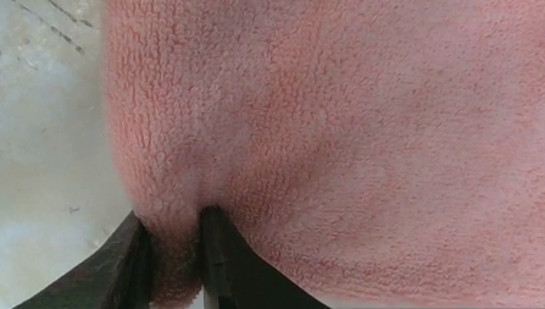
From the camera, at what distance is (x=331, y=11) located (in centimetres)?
13.1

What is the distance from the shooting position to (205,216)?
13.5 centimetres

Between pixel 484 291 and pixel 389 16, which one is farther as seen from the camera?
pixel 484 291

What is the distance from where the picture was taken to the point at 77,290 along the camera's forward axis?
83mm

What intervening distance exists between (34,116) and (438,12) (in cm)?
10.7

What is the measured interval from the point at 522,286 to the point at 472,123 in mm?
54

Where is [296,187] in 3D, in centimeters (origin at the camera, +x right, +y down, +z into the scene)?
(0.6, 0.9, 14.4)

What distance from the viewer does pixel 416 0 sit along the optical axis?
0.435 feet

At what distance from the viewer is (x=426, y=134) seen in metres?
0.145

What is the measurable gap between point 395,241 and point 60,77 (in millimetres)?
102

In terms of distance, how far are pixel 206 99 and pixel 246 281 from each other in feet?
0.185

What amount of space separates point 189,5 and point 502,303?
0.124 metres

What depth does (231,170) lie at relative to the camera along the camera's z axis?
141 millimetres

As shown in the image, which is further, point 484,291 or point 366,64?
point 484,291

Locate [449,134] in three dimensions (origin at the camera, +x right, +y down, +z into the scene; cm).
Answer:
(4.5, -0.5, 14.6)

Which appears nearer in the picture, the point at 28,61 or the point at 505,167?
the point at 28,61

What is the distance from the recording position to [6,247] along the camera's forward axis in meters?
0.145

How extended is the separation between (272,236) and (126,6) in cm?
7.2

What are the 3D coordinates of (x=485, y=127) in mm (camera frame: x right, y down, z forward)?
(55, -7, 147)

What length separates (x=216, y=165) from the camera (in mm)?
140

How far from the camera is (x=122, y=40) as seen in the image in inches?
5.10
